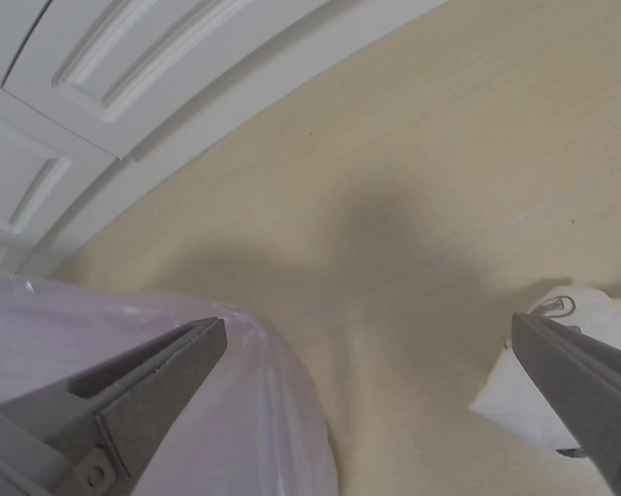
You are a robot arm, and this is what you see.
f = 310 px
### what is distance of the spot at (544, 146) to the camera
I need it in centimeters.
18.2 centimeters

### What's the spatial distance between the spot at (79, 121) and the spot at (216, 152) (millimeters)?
183 millimeters

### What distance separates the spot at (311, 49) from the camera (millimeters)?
298 millimeters

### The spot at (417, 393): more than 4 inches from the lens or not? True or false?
true

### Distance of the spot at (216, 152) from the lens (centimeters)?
40.8 centimeters

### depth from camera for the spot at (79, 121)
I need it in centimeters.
32.2 centimeters

